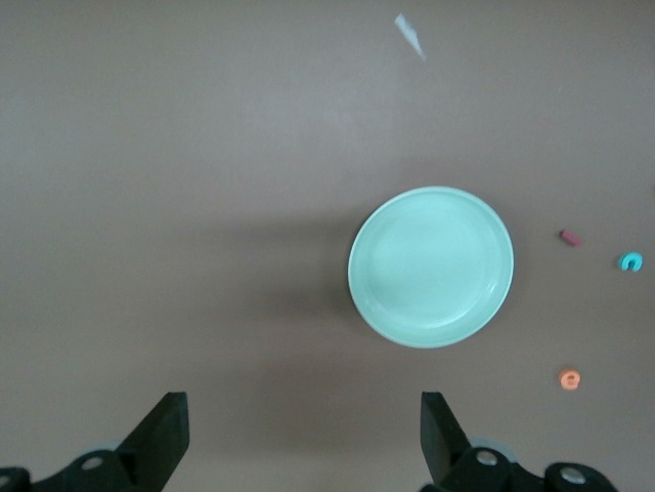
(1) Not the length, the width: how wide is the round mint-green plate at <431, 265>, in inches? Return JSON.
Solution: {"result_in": 7.7}
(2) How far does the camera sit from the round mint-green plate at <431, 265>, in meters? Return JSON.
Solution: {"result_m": 0.489}
